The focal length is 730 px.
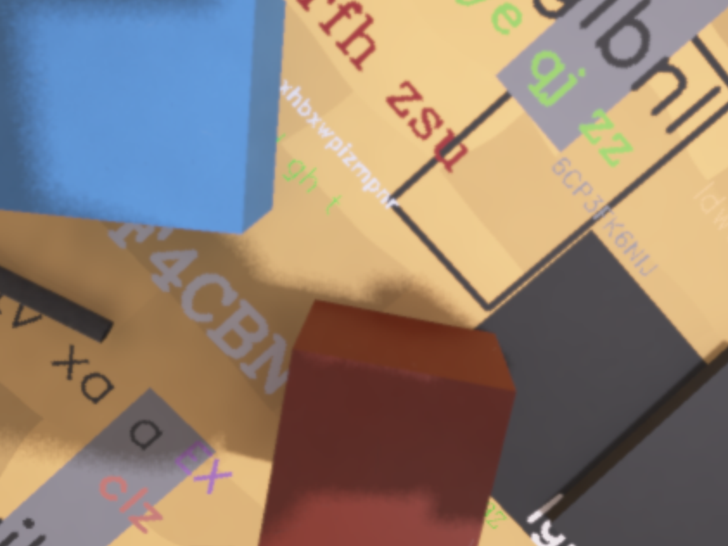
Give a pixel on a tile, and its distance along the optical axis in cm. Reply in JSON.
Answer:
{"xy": [725, 496], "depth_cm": 20.4}

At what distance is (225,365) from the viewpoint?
21.0 cm

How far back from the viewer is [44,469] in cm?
22.1

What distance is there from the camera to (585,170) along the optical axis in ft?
0.63

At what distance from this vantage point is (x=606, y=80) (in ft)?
0.61

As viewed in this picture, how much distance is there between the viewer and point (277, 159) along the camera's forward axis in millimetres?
196

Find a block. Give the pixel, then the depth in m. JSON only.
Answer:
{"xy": [386, 444], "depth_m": 0.168}

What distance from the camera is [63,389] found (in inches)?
8.46
